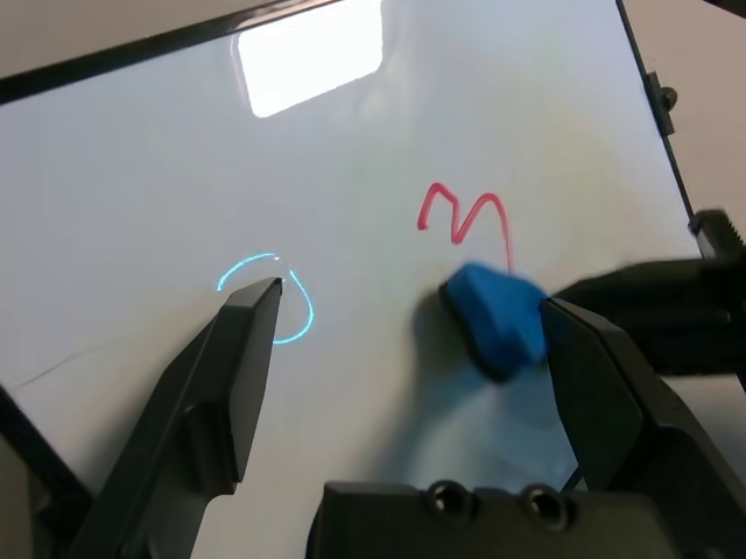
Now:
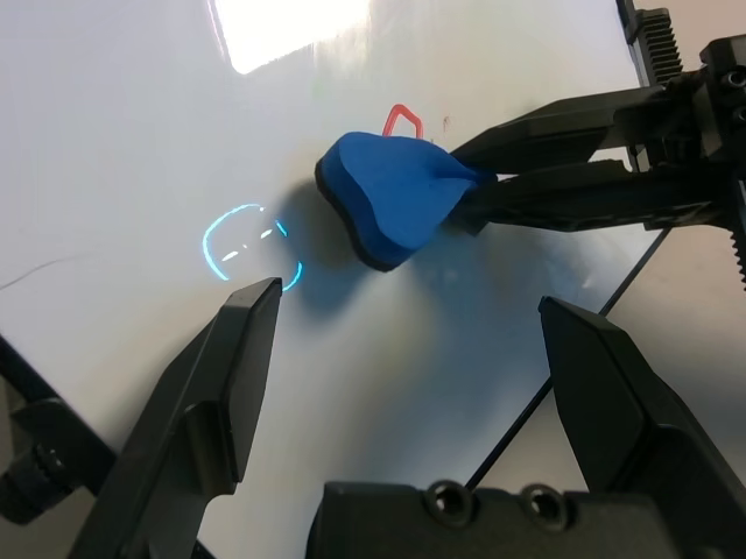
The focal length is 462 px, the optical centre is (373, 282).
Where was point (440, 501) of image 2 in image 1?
on the gripper
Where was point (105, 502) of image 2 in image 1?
on the gripper
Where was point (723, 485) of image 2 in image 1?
on the gripper
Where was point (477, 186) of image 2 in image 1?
moved
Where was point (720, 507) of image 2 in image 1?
on the gripper
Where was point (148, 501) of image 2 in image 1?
on the gripper
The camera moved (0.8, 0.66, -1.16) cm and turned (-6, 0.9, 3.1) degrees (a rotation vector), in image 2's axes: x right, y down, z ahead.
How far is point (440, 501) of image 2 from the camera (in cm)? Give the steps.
Same point in image 1: it moves with the camera, so can't triangulate
Estimated depth ≈ 5.9 cm
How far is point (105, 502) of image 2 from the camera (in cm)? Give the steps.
Same point in image 1: it moves with the camera, so can't triangulate
Estimated depth ≈ 6.4 cm
